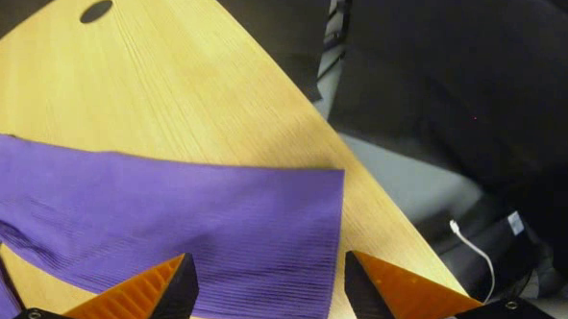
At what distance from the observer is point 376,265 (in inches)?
5.08

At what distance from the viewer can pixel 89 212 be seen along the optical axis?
206 millimetres

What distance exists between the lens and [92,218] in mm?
204

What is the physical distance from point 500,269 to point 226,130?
0.609 m

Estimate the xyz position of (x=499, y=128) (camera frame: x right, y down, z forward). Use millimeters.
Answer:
(537, -71, 625)

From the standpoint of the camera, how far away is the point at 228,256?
0.196m

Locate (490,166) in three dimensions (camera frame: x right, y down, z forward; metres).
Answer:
(0.632, 0.042, 0.789)

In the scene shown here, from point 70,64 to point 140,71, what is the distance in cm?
11.2

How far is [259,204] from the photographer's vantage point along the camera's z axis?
208mm

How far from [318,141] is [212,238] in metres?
0.109

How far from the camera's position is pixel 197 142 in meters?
0.232

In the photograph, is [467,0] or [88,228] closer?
[88,228]

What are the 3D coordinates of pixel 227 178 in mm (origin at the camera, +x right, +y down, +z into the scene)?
(-40, 16, 217)

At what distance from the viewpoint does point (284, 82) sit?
24.8 centimetres

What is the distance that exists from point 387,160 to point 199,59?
0.963 m

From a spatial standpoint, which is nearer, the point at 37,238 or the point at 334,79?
the point at 37,238

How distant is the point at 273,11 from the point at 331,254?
2.069ft

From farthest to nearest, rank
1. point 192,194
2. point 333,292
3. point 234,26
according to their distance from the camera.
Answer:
point 234,26, point 192,194, point 333,292

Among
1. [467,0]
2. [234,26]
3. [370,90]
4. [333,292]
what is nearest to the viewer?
[333,292]

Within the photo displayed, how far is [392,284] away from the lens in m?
0.110

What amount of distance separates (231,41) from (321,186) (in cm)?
17.6

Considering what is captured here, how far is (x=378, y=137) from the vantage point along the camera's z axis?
1106mm

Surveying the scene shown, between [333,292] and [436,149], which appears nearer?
[333,292]
